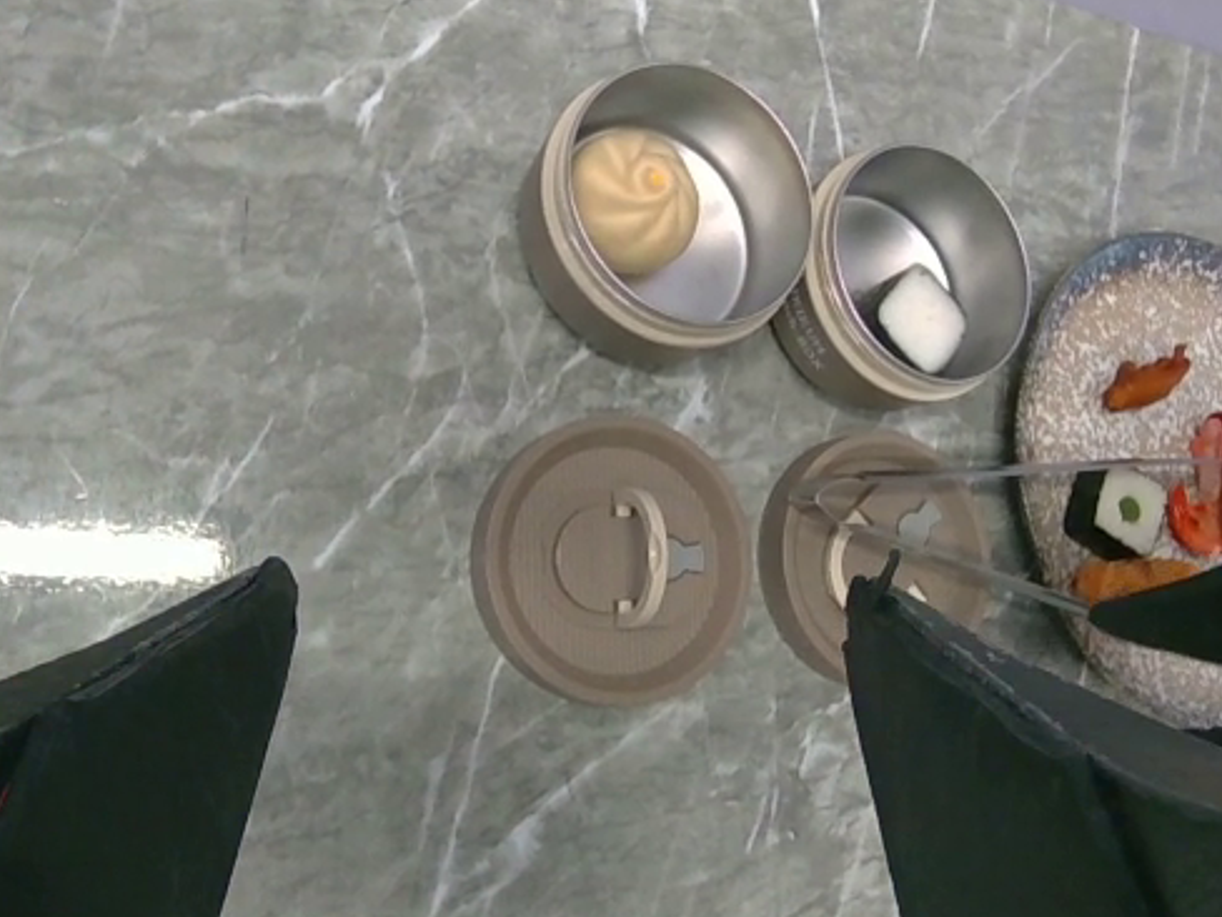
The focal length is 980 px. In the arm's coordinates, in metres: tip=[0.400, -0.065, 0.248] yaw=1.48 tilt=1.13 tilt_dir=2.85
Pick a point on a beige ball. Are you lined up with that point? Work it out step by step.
Beige ball: pixel (634, 191)
Spot straight below the gripper: (337, 645)
Offset right in the image ≈ 0.095 m
Offset up in the image ≈ 0.177 m
Image right, in the arm's axes = (cos(yaw), sin(yaw)) = (cos(1.48), sin(1.48)) = (0.091, 0.996)
Image up, in the arm's axes = (-sin(yaw), cos(yaw)) = (-0.996, 0.091)
Move = offset right × image right + offset up × image up = 0.095 × (0.091, 0.996) + 0.177 × (-0.996, 0.091) = (-0.168, 0.111) m
Goal = tip + move = (0.400, -0.065) + (-0.168, 0.111) = (0.232, 0.046) m
Length of the move = √((-0.168)² + 0.111²) = 0.201 m
Lined up (within 0.02 m)? 0.201 ≥ 0.02, so no
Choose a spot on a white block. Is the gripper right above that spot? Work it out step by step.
White block: pixel (922, 316)
Spot straight below the gripper: (337, 645)
Offset right in the image ≈ 0.243 m
Offset up in the image ≈ 0.153 m
Image right, in the arm's axes = (cos(yaw), sin(yaw)) = (cos(1.48), sin(1.48)) = (0.091, 0.996)
Image up, in the arm's axes = (-sin(yaw), cos(yaw)) = (-0.996, 0.091)
Move = offset right × image right + offset up × image up = 0.243 × (0.091, 0.996) + 0.153 × (-0.996, 0.091) = (-0.130, 0.256) m
Goal = tip + move = (0.400, -0.065) + (-0.130, 0.256) = (0.270, 0.191) m
Length of the move = √((-0.130)² + 0.256²) = 0.287 m
Lined up (within 0.02 m)? 0.287 ≥ 0.02, so no
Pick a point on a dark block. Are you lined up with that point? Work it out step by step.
Dark block: pixel (1115, 509)
Spot straight below the gripper: (337, 645)
Offset right in the image ≈ 0.364 m
Offset up in the image ≈ 0.074 m
Image right, in the arm's axes = (cos(yaw), sin(yaw)) = (cos(1.48), sin(1.48)) = (0.091, 0.996)
Image up, in the arm's axes = (-sin(yaw), cos(yaw)) = (-0.996, 0.091)
Move = offset right × image right + offset up × image up = 0.364 × (0.091, 0.996) + 0.074 × (-0.996, 0.091) = (-0.041, 0.369) m
Goal = tip + move = (0.400, -0.065) + (-0.041, 0.369) = (0.359, 0.304) m
Length of the move = √((-0.041)² + 0.369²) = 0.371 m
Lined up (within 0.02 m)? 0.371 ≥ 0.02, so no
